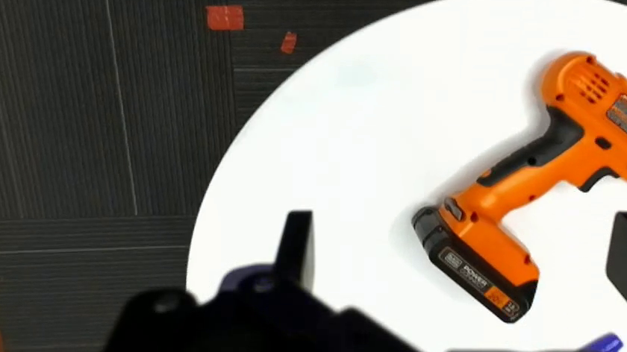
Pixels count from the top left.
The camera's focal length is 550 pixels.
Taking the surface at [601, 133] as the reference, how far behind it is the surface at [229, 191] in depth?
Answer:
roughly 8.9 cm
Taking the surface at [223, 336] as the reference, how far behind it is the surface at [81, 202] in depth?
Answer:
roughly 117.0 cm
Taking the surface at [413, 239] as the reference, how far behind it is the surface at [203, 59] in depth?
Answer:
roughly 64.8 cm
How far away from the viewer does the surface at [448, 154] sit?
Answer:
roughly 48.1 cm
Estimate the real-world distance between the surface at [448, 154] and the surface at [223, 336].
Answer:
roughly 39.6 cm
If you measured straight from the surface at [203, 59] to the surface at [413, 239] with a ruler, what would you get?
Answer:
roughly 78.4 cm
